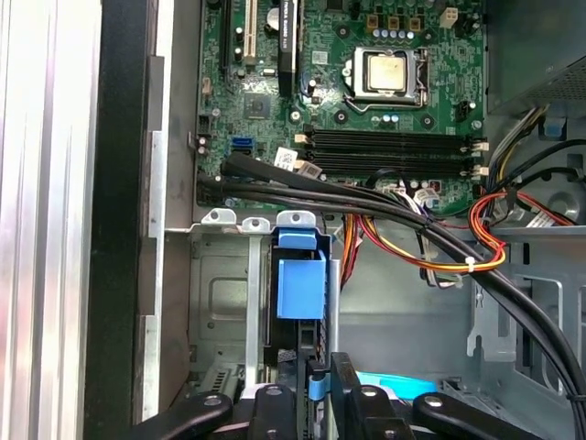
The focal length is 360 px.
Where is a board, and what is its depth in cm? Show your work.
Position in the image: (456, 59)
Edge pixels: (212, 88), (483, 88)
Span in pixels = 483 − 212 = 271 px
Real span ≈ 23.5 cm
Distance = focal length × real span / span in pixels = 360 × 23.5 / 271 = 31.2 cm
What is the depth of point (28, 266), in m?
0.310
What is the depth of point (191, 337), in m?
0.307
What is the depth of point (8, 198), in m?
0.310
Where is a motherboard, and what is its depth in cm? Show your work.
Position in the image: (332, 91)
Edge pixels: (199, 107), (482, 107)
Span in pixels = 482 − 199 = 283 px
Real span ≈ 24.5 cm
Distance = focal length × real span / span in pixels = 360 × 24.5 / 283 = 31.2 cm
